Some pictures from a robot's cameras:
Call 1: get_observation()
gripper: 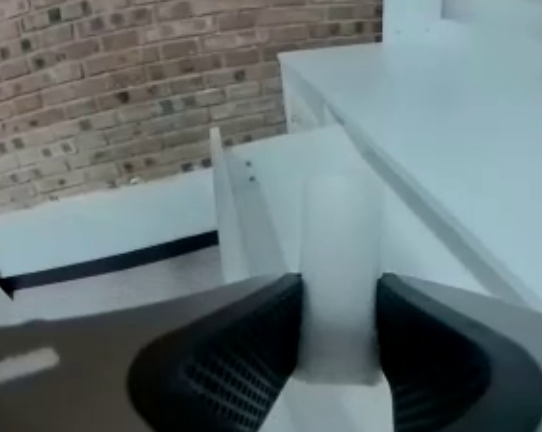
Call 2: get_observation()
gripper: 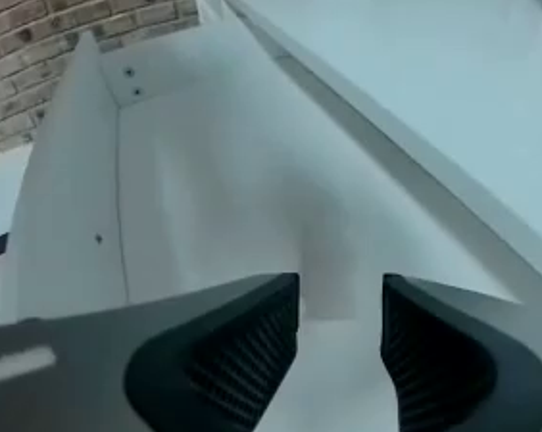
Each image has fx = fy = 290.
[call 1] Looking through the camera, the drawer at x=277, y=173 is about 52.5 centimetres away.
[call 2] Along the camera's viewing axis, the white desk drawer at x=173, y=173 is 31.5 centimetres out.
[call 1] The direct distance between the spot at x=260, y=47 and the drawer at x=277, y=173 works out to 59.7 centimetres.
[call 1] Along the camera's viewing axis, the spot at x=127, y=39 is 78.1 centimetres out.
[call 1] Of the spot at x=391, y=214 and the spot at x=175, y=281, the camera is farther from the spot at x=175, y=281.
